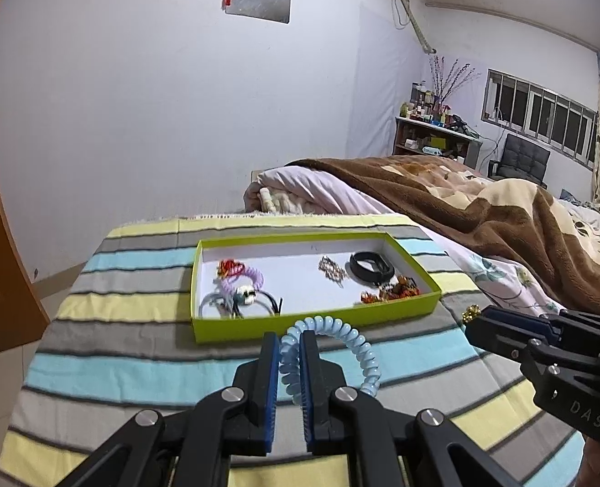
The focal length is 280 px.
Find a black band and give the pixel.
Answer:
(372, 266)

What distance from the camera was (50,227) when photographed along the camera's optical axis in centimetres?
85.3

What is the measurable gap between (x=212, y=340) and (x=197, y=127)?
1200mm

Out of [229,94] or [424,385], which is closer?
[424,385]

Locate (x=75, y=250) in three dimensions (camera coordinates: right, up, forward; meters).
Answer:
(-1.013, -0.008, 0.978)

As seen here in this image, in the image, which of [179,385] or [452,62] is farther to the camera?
[452,62]

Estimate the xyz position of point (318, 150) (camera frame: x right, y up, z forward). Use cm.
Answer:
(12.2, 61.0, 176.4)

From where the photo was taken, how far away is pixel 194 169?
1263 millimetres

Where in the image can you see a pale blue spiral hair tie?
(356,345)

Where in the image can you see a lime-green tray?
(261,327)

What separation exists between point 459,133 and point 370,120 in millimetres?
749

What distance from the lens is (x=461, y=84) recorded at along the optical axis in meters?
2.01

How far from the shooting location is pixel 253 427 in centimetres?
6.4

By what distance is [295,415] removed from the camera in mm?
193

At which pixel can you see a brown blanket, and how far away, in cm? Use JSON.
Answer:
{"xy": [497, 208], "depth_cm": 67.2}

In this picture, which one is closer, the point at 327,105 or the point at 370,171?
the point at 370,171

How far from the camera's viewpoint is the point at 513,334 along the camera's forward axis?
11.7cm

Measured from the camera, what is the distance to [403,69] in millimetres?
2021

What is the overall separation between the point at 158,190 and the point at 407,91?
224.7 cm

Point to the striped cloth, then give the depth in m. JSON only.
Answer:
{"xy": [132, 363], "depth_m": 0.209}

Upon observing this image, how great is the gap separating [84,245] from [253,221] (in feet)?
3.40

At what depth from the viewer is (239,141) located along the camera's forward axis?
1.36m
